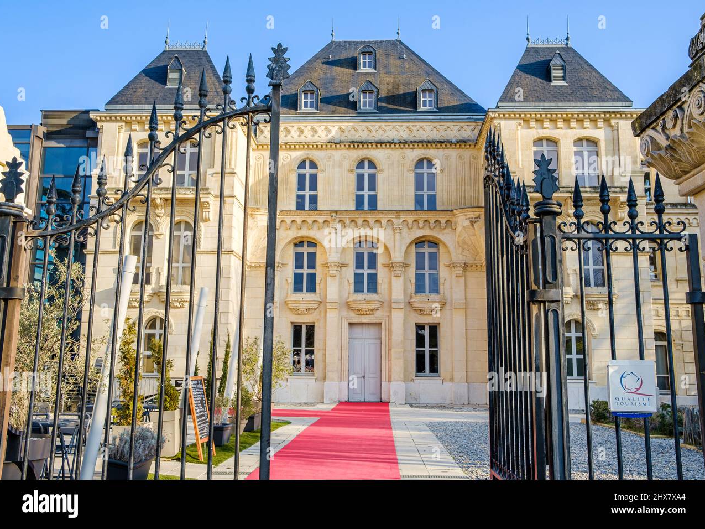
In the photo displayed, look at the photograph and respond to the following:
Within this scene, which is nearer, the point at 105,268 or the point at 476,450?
the point at 476,450

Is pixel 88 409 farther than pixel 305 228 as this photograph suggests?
No

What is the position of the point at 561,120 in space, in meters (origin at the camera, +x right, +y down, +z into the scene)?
(7.89, -5.41, 20.96)

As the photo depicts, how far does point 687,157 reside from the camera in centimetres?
288

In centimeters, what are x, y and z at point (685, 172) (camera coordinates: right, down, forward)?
(183, -50, 304)

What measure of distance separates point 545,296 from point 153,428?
23.9 feet

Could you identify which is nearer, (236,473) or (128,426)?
(236,473)

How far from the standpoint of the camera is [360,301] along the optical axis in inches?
855

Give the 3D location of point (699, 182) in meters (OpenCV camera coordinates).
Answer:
(1.84, -0.44, 2.95)

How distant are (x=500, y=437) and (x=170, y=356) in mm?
17173

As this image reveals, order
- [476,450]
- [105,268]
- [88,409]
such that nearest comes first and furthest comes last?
[476,450] → [88,409] → [105,268]

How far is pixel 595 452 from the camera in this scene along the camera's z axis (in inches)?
426

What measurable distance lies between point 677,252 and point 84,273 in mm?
22622

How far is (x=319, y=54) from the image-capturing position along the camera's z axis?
1036 inches

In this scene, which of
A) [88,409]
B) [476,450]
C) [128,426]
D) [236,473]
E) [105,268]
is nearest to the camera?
[236,473]

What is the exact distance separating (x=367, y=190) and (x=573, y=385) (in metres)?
10.7

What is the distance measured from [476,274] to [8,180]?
19.8m

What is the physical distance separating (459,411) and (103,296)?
48.0 feet

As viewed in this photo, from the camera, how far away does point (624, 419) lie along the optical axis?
1617cm

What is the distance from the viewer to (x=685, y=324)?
883 inches

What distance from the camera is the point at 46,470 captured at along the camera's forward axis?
21.5 ft

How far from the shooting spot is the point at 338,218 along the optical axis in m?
22.1

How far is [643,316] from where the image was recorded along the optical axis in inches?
786
